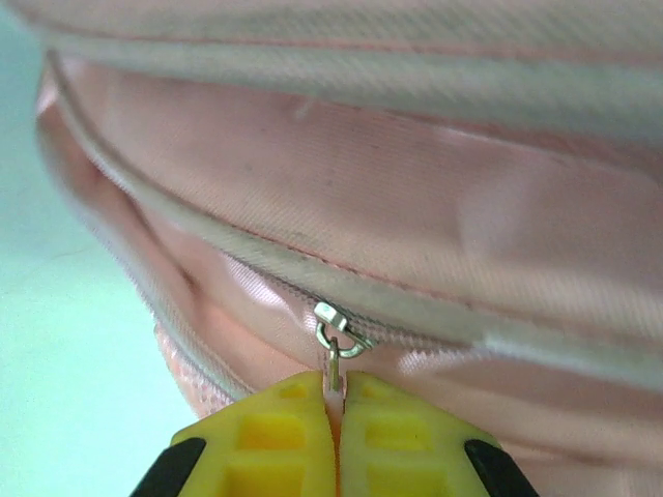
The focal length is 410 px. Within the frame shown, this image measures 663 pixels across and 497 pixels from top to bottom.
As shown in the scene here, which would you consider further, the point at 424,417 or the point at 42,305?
the point at 42,305

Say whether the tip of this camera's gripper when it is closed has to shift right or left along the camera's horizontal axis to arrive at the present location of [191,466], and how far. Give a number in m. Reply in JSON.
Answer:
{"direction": "left", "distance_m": 0.021}

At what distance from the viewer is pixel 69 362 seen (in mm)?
218

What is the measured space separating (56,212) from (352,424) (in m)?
0.222

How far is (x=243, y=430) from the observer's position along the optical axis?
6.8cm

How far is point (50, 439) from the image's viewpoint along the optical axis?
0.223m

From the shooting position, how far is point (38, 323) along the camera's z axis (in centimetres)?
22.6

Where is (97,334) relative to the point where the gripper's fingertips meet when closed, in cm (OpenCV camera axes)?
(-12.3, 1.2, 11.8)

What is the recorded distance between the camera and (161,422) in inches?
7.83

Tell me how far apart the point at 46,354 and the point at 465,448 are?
24.3cm

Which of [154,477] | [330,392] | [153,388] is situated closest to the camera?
[154,477]

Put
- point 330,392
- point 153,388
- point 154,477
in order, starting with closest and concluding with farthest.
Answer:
1. point 154,477
2. point 330,392
3. point 153,388

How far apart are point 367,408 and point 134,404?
0.176 metres

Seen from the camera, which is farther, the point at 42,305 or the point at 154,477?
the point at 42,305

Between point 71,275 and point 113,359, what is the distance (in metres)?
0.052

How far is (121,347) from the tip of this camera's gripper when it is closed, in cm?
15.7

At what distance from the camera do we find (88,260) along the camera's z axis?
214 millimetres

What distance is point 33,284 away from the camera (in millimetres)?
227

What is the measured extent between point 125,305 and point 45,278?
0.059m

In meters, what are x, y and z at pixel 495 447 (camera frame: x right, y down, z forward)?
(0.025, 0.031, 0.061)

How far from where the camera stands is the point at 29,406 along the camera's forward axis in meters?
0.229

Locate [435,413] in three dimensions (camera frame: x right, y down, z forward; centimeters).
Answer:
(1.9, 2.9, 7.1)

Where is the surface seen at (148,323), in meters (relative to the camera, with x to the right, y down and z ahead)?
(-0.089, 0.038, 0.201)

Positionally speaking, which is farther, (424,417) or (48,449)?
(48,449)

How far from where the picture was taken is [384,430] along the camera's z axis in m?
0.071

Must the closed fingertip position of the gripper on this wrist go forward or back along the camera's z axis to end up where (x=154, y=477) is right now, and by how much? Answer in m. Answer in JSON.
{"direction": "back", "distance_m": 0.039}
